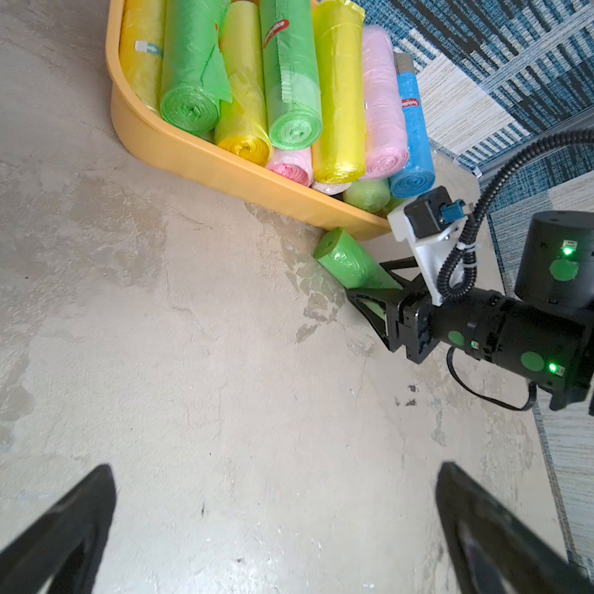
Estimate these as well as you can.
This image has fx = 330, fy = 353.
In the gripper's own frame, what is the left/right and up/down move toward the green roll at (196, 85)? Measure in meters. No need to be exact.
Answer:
Left: 0.06m, up: 0.10m
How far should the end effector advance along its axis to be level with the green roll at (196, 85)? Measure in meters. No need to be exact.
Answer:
0.21m
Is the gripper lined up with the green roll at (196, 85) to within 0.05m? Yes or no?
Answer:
No
